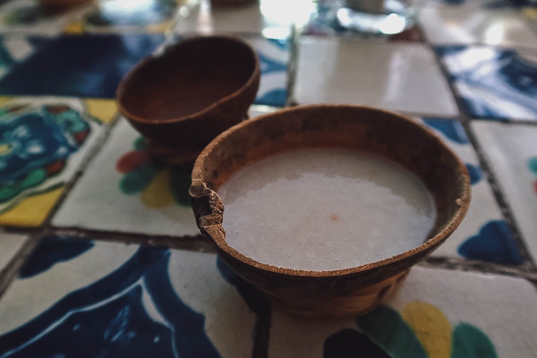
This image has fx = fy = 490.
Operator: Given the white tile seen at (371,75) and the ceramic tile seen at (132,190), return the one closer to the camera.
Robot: the ceramic tile
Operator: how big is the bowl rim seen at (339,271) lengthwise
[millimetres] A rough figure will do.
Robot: roughly 94 mm
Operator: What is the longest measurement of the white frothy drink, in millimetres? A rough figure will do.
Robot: roughly 85 mm
